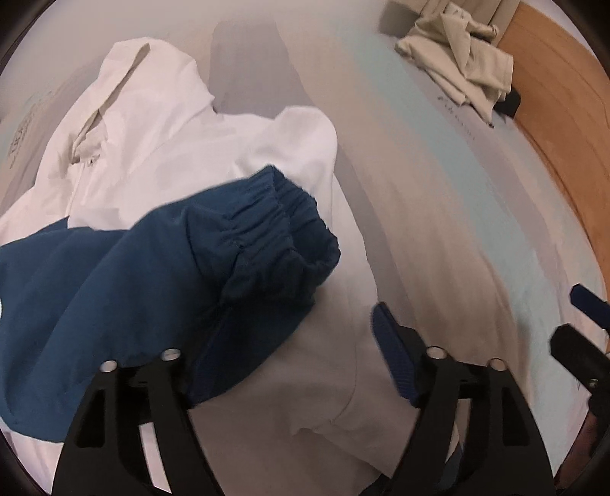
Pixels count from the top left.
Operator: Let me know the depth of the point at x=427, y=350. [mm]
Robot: about 70 mm
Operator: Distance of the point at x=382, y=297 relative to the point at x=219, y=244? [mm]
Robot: about 118 mm
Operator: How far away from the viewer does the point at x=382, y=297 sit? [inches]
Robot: about 6.3 in
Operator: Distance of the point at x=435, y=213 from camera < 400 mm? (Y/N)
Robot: Y
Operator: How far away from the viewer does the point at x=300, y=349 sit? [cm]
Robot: about 12.1 cm
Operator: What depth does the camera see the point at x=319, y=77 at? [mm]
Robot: about 288 mm
